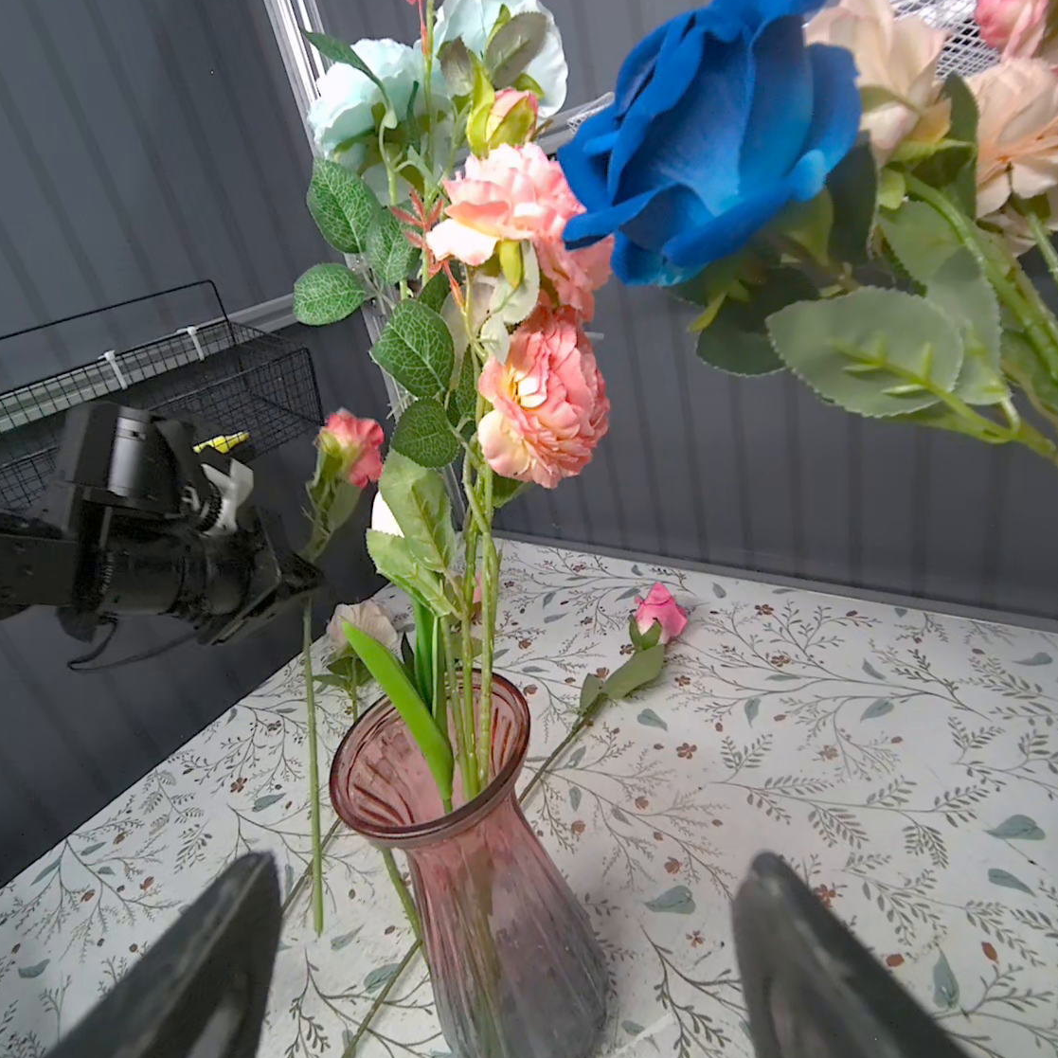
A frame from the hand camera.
If you nudge a selection box from the pink vase to the deep blue rose at pixel (727, 127) on this image using arrow keys, do you press left or right?
right
Is the deep blue rose at pixel (727, 127) the wrong answer to 'which is more to the right in this image, the deep blue rose at pixel (727, 127) or the pink vase?'
no
Suppose a depth sensor's output is colored so far things are bright and near things are dark. Which of the pink vase or the deep blue rose at pixel (727, 127) shows up brighter?
the pink vase
